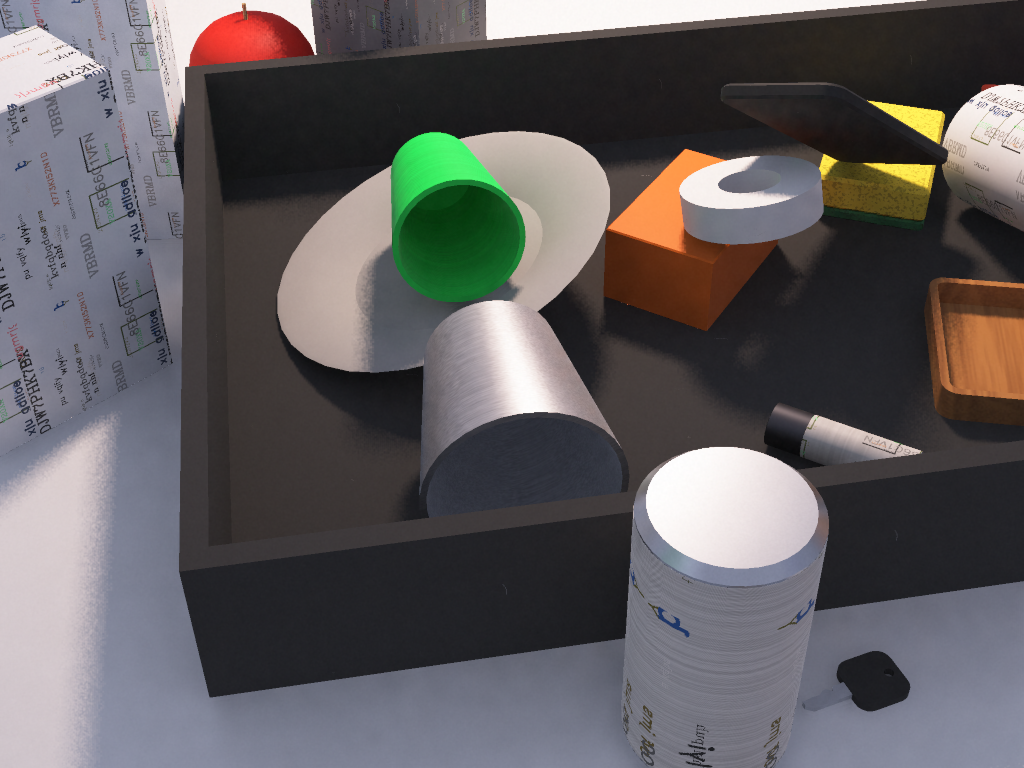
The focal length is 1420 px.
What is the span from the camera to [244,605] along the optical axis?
54.0 centimetres

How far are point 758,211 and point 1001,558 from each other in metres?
0.202

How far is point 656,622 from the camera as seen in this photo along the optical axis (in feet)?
1.596

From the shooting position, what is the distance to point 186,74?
0.817 m

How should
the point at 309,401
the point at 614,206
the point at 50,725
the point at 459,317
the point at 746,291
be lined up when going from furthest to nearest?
the point at 614,206, the point at 746,291, the point at 309,401, the point at 459,317, the point at 50,725

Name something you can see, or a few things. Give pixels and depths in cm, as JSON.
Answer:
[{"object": "box", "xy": [674, 257], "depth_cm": 72.7}, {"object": "phone", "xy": [834, 122], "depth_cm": 72.5}]

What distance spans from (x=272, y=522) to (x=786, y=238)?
346mm

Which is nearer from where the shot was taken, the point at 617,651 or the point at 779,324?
the point at 617,651

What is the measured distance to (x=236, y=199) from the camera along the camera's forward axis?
0.848 metres

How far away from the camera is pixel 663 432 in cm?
68.5

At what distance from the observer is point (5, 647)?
0.592 m

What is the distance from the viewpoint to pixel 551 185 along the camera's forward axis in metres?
0.762

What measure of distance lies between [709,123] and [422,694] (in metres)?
0.465

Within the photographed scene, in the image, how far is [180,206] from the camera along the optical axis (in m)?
0.807

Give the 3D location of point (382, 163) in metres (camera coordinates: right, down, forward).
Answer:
(-0.080, -0.136, 0.875)

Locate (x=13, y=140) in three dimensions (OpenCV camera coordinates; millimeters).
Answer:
(-214, -104, 607)

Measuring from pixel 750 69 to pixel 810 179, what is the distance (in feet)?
0.627

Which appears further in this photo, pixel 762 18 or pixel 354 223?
pixel 762 18
